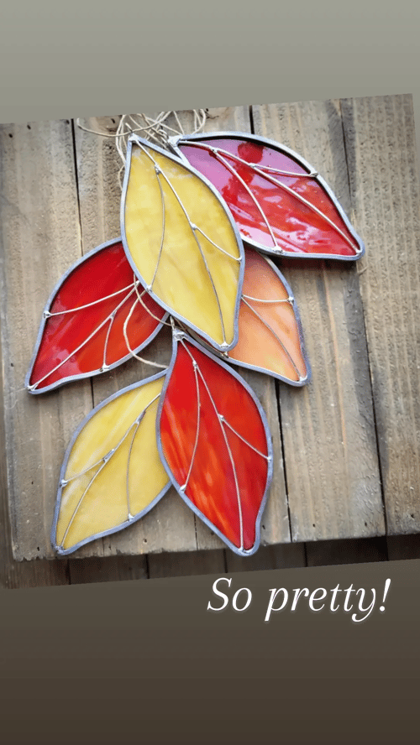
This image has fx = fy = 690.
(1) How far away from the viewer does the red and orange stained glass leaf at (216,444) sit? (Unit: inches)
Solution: About 17.9 inches.
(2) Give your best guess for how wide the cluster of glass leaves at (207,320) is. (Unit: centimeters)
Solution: About 17.7 centimeters.
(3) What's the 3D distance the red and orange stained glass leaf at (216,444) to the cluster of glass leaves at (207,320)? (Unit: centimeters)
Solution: About 8.1 centimeters.
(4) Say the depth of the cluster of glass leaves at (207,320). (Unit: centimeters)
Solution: About 44.9 centimeters.
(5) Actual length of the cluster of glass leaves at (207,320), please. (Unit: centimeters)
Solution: About 27.5 centimeters.
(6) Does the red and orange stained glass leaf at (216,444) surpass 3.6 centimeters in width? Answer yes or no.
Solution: Yes.
